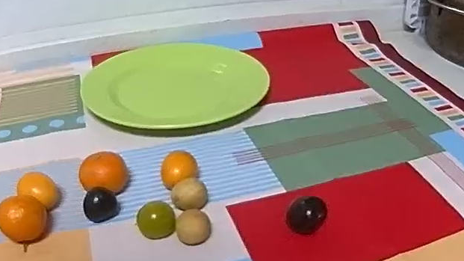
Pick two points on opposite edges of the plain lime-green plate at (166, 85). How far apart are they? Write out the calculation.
Physical span: about 21.4 cm
Opposite edges: (81, 86), (268, 86)
Apparent span = 268 - 81 = 187 px
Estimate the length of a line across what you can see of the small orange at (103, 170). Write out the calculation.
Physical span: about 4.1 cm
Opposite edges: (79, 169), (128, 173)
Apparent span = sqrt((128 - 79)^2 + (173 - 169)^2) = 49 px
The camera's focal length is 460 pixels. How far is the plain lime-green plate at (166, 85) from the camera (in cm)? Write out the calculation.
Depth = focal length * physical span / apparent span = 460 * 21.4 / 187 = 52.6 cm
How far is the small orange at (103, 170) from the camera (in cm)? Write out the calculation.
Depth = focal length * physical span / apparent span = 460 * 4.1 / 49 = 38.5 cm
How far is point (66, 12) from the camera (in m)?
0.586
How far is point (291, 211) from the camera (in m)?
0.337
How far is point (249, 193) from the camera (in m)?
0.381
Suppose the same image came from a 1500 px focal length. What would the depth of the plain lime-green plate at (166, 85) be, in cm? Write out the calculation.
Depth = focal length * physical span / apparent span = 1500 * 21.4 / 187 = 171.7 cm
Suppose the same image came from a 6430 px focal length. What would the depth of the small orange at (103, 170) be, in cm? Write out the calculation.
Depth = focal length * physical span / apparent span = 6430 * 4.1 / 49 = 538.0 cm
